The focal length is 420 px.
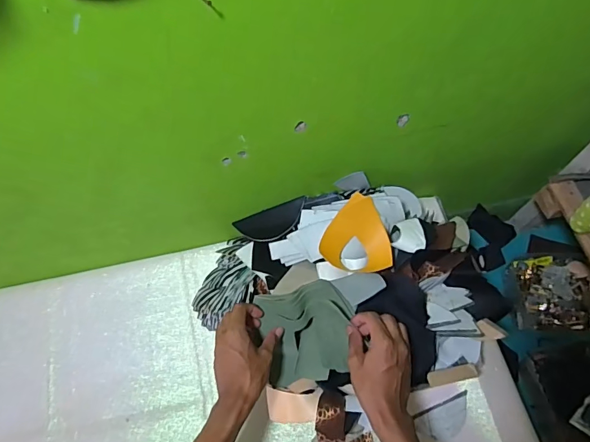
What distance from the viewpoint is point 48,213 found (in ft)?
2.046

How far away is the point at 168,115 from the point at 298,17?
19.4cm

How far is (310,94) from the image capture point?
0.503 metres

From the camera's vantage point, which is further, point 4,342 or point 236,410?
point 4,342

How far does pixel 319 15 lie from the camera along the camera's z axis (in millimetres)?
405

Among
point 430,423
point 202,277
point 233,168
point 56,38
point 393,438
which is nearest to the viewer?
point 56,38

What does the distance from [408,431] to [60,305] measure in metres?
0.642

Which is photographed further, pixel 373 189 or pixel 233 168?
pixel 373 189

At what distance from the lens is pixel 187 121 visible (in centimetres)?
51.2

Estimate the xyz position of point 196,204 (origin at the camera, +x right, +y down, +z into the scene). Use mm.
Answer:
(-158, -27, 669)

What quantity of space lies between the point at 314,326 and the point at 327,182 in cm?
24.4

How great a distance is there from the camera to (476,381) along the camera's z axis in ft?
2.325

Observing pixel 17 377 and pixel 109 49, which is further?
pixel 17 377

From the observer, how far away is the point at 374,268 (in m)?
0.629

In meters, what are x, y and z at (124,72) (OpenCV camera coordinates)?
(-0.174, -0.151, 0.424)

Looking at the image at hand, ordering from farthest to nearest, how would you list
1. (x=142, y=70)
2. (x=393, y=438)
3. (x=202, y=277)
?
(x=202, y=277) → (x=393, y=438) → (x=142, y=70)

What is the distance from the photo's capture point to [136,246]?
30.07 inches

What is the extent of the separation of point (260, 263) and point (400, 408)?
301 mm

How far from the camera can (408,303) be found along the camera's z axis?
2.020 feet

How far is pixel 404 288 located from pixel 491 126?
0.970 feet

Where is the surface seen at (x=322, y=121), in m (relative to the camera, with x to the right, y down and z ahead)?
(0.036, -0.131, 0.558)

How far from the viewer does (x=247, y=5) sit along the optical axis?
14.83 inches

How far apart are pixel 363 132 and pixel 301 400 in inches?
15.65
